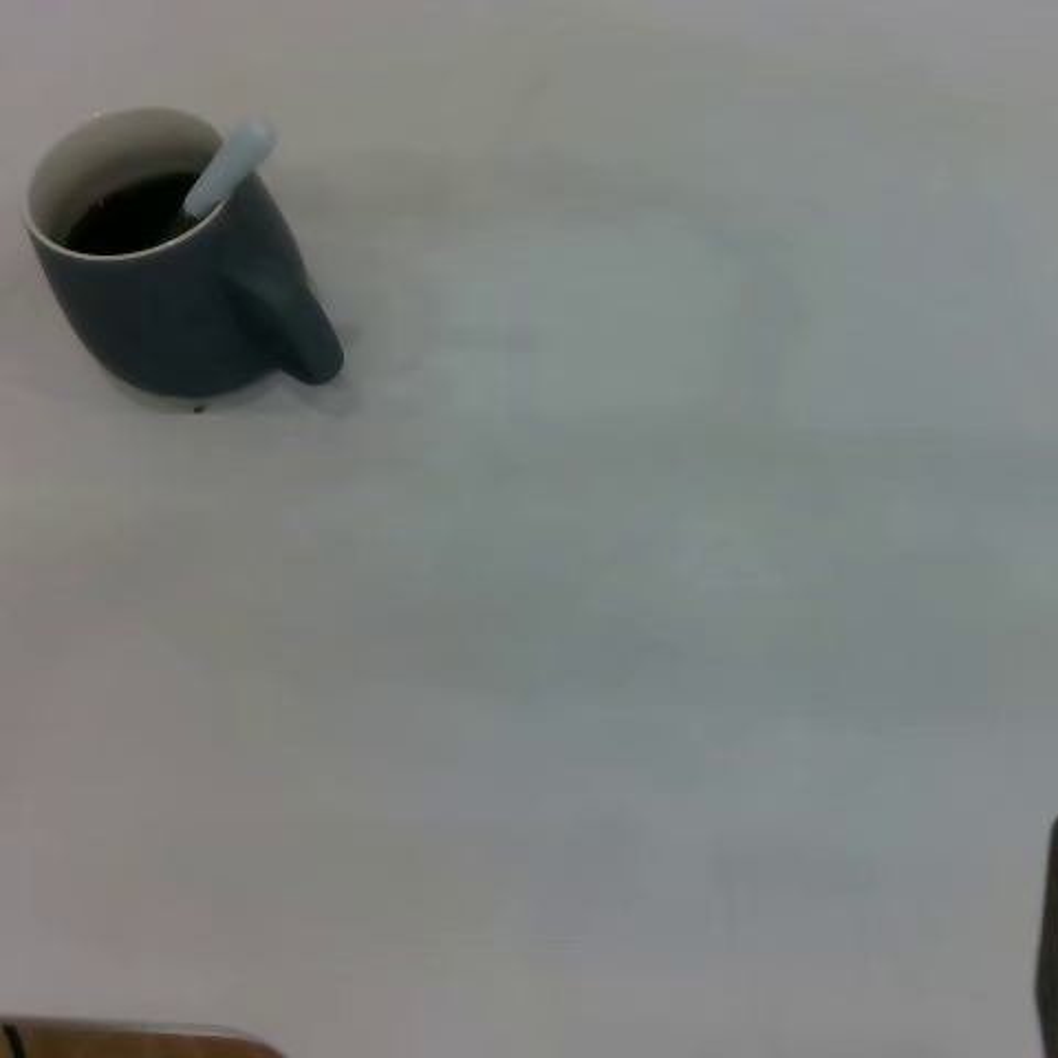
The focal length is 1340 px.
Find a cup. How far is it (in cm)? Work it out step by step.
Position in the image: (166, 311)
Endpoints: (68, 321), (281, 215)
Size in pixels = √((281 - 68)² + (321 - 215)²) = 238 px
True size ≈ 9.1 cm
Depth = focal length × true size / size in pixels = 1340 × 9.1 / 238 = 51.2 cm
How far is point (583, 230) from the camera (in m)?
0.616
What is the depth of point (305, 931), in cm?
46.0
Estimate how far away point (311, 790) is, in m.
0.484
